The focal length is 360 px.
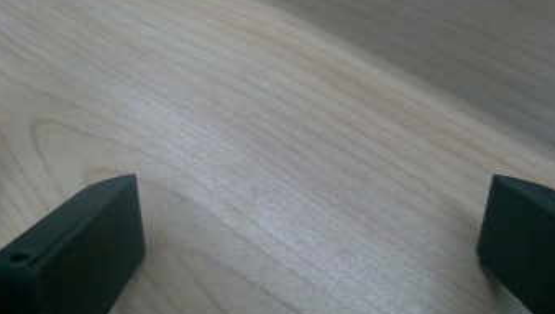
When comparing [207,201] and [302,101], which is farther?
[302,101]

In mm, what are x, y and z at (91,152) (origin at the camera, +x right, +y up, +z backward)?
(-78, 2, -148)

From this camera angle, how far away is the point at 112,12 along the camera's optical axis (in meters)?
0.190

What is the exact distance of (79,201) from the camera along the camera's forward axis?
0.254 ft

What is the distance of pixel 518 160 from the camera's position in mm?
146

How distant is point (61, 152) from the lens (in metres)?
0.148

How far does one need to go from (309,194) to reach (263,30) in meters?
0.093

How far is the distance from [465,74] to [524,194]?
105 mm

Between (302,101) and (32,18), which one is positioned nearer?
(302,101)

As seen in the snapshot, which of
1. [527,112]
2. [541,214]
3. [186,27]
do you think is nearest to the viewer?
[541,214]

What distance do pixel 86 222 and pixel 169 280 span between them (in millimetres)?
62

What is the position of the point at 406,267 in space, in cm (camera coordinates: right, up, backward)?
(4.6, -3.9, -12.5)

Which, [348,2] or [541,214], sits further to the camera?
[348,2]

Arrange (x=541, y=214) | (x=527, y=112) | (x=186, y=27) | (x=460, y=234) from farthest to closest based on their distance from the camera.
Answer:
(x=186, y=27), (x=527, y=112), (x=460, y=234), (x=541, y=214)

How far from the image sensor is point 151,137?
152 millimetres

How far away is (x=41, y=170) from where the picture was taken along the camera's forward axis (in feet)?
0.474

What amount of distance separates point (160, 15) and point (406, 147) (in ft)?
0.462

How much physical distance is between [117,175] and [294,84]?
8.6 centimetres

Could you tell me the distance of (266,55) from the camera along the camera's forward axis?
0.174 meters

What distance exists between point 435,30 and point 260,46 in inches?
3.55

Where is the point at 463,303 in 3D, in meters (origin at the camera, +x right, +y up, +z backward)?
(0.063, -0.049, -0.119)

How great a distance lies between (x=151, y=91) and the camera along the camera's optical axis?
0.538 ft

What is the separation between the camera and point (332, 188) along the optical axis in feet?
0.459
